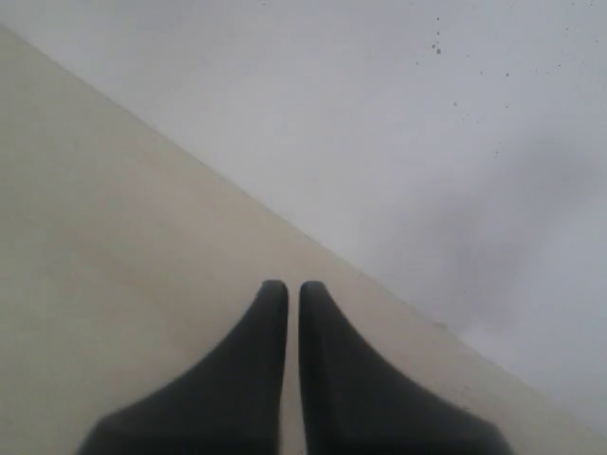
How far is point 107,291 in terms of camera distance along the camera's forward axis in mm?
398

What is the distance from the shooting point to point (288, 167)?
2.189ft

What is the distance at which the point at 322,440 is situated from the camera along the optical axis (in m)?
0.061

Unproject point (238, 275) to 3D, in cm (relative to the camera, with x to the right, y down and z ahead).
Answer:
(-7.3, 8.0, 53.6)

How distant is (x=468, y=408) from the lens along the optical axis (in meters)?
0.614

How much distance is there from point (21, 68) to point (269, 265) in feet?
1.352

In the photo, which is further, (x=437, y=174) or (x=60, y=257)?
(x=437, y=174)

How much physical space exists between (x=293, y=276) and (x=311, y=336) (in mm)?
527

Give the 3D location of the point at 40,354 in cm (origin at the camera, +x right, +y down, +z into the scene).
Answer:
(-17.5, 10.0, 31.6)

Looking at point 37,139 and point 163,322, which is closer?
point 163,322

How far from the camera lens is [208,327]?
43.7 cm

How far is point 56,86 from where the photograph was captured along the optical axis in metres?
0.630

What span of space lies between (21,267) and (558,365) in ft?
2.577

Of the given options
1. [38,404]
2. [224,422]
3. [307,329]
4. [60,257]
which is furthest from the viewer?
[60,257]

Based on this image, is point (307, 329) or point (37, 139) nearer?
point (307, 329)

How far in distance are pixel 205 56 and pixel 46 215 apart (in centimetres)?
29.6

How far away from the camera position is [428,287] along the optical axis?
73.0cm

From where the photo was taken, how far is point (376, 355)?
7.9cm

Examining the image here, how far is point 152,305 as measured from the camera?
0.415 m

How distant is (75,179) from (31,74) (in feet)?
0.727

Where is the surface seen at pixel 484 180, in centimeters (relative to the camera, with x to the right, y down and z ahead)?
(25.2, -3.5, 64.8)

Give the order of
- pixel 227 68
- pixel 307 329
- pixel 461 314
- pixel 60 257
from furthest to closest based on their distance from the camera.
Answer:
1. pixel 461 314
2. pixel 227 68
3. pixel 60 257
4. pixel 307 329

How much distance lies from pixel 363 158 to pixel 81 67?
0.405m
